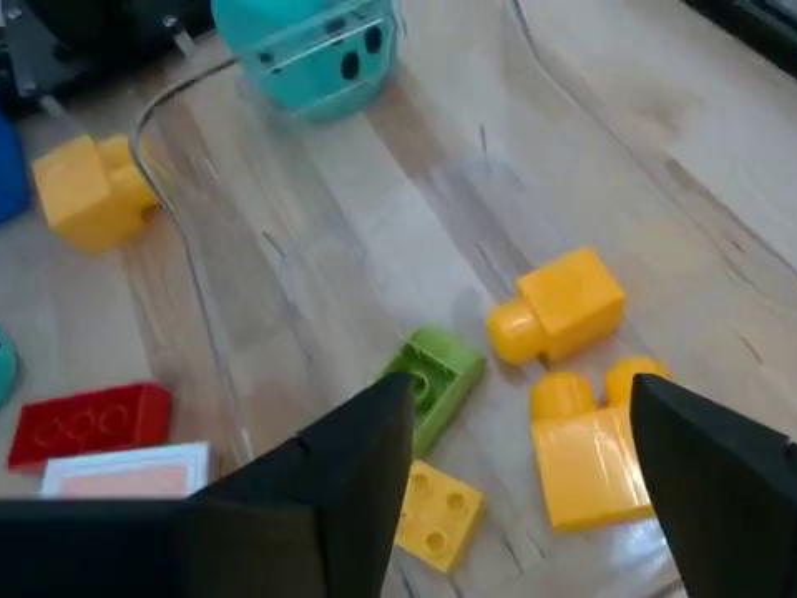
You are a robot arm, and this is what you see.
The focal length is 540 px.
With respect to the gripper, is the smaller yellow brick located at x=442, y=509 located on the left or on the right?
Left.
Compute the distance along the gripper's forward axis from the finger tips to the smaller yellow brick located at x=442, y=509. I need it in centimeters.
7.4 centimeters.
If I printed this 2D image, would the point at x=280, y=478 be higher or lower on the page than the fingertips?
Lower.
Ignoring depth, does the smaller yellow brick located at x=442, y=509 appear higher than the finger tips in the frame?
No.
